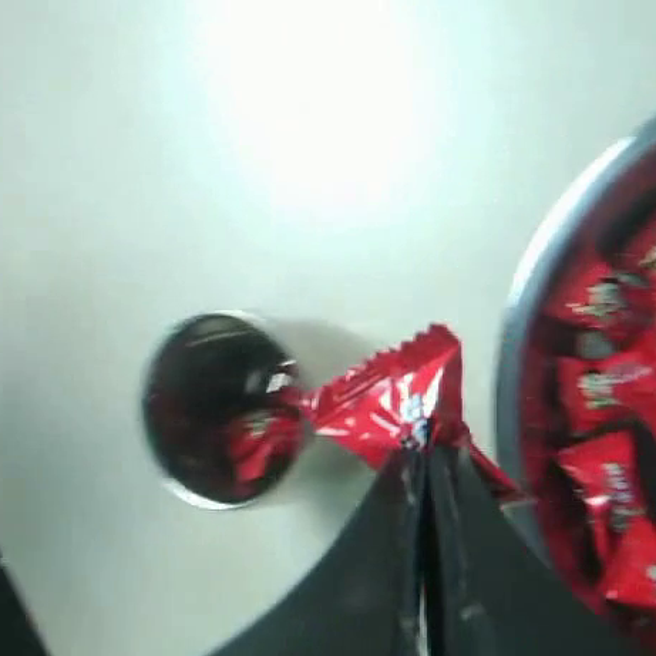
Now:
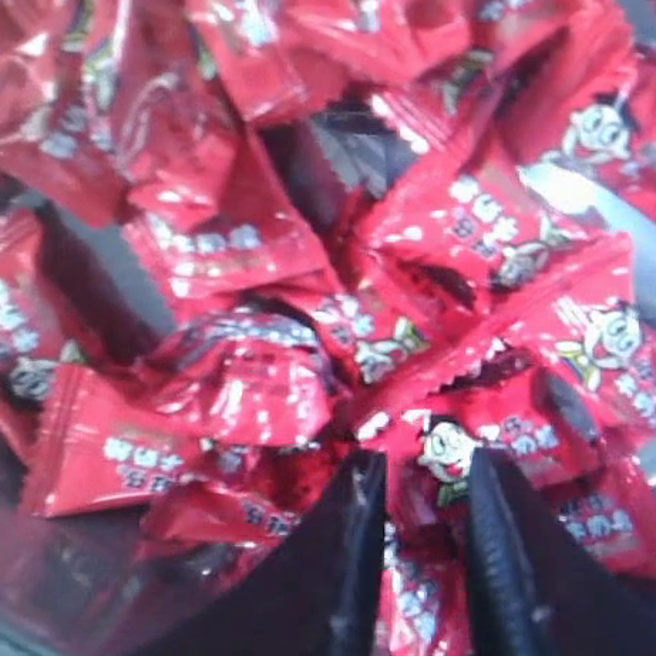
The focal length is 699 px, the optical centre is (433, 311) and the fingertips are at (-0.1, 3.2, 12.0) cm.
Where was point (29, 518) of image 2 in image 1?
[598, 594]
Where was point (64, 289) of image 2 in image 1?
[638, 477]
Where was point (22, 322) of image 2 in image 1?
[624, 487]
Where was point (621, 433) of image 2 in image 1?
out of view
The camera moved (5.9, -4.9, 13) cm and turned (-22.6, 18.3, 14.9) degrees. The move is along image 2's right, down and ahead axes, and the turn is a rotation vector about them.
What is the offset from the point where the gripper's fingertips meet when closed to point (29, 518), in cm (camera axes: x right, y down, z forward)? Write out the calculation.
Match in image 1: (598, 594)
Lens distortion: small
Without the rotation = (598, 594) rotated by (22.6, -18.3, -14.9) degrees = (394, 283)
Shift in x = 394 - 29 = 365 px
Pixels from centre = 394 - 433 = -39 px
Depth = (focal length * move right - pixels from centre * move ahead) / shift = (699 * 5.9 - (-39) * 13) / 365 = (4124.1 - (-507)) / 365 = 4631.1 / 365 = 12.7 cm
Right of the camera = (x - centre x) * depth / focal length = (29 - 433) * 12.7 / 699 = -7.3 cm
Down from the camera = (y - centre y) * depth / focal length = (518 - 311) * 12.7 / 699 = 3.8 cm
From the fingertips = (right, down, depth) - fingertips = (-7.3, 3.8, 12.7) - (-0.1, 3.2, 12.0) = (-7.2, 0.6, 0.7) cm
Is that point where the fingertips would close? no
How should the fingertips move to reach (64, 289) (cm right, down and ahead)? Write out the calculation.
Match in image 1: (638, 477)
Lens distortion: small
Without the rotation = (638, 477) rotated by (22.6, -18.3, -14.9) degrees = (407, 170)
Shift in x = 407 - 64 = 343 px
Pixels from centre = 407 - 433 = -26 px
Depth = (focal length * move right - pixels from centre * move ahead) / shift = (699 * 5.9 - (-26) * 13) / 343 = (4124.1 - (-338)) / 343 = 4462.1 / 343 = 13.0 cm
Right of the camera = (x - centre x) * depth / focal length = (64 - 433) * 13.0 / 699 = -6.9 cm
Down from the camera = (y - centre y) * depth / focal length = (289 - 311) * 13.0 / 699 = -0.4 cm
From the fingertips = (right, down, depth) - fingertips = (-6.9, -0.4, 13.0) - (-0.1, 3.2, 12.0) = (-6.8, -3.6, 1.0) cm
Is that point where the fingertips would close? no
